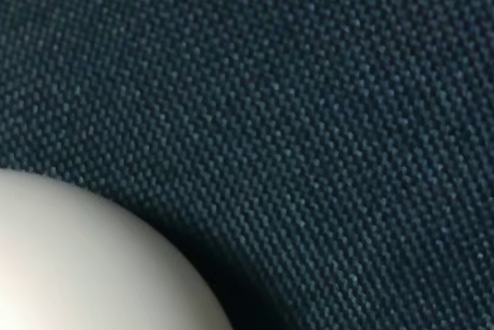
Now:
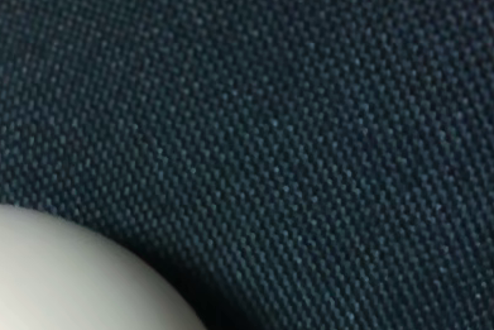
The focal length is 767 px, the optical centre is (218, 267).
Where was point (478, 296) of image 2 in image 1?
[480, 255]
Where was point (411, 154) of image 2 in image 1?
[412, 115]
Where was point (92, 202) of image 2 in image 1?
[97, 170]
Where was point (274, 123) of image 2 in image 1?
[276, 86]
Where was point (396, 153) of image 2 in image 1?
[397, 114]
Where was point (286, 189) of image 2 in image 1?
[288, 152]
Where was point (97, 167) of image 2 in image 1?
[101, 134]
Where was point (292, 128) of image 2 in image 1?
[293, 91]
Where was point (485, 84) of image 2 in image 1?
[485, 42]
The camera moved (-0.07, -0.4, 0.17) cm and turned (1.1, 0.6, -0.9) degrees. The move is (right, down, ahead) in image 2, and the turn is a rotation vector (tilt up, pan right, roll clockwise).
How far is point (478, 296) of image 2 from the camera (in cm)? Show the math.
Same point in image 1: (480, 255)
Lens distortion: small
Without the rotation = (480, 255) rotated by (-1.1, -0.6, 0.9) degrees = (471, 274)
Parallax in y = 274 − 296 = -22 px
Pixels from centre = 274 − 267 = 7 px
Depth = (focal length × move down − pixels from centre × move ahead) ÷ parallax = (767 × (-0.4) − 7 × 0.17) ÷ (-22) = (-306.8 − 1.19) ÷ (-22) = -307.99 ÷ (-22) = 14.0 cm
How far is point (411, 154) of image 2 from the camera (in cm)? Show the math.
Same point in image 1: (412, 115)
Lens distortion: small
Without the rotation = (412, 115) rotated by (-1.1, -0.6, 0.9) degrees = (405, 134)
Parallax in y = 134 − 154 = -20 px
Pixels from centre = 134 − 267 = -133 px
Depth = (focal length × move down − pixels from centre × move ahead) ÷ parallax = (767 × (-0.4) − (-133) × 0.17) ÷ (-20) = (-306.8 − (-22.61)) ÷ (-20) = -284.19 ÷ (-20) = 14.2 cm
